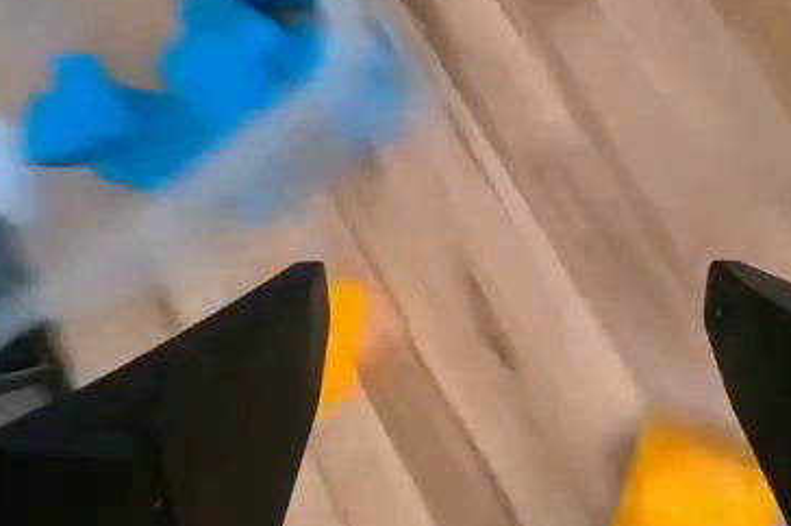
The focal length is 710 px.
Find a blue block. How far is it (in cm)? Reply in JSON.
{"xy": [81, 120], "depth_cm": 38.2}
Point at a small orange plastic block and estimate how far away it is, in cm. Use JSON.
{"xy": [698, 511], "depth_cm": 30.6}
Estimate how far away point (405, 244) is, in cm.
39.1
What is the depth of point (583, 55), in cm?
36.7
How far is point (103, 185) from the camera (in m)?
0.459
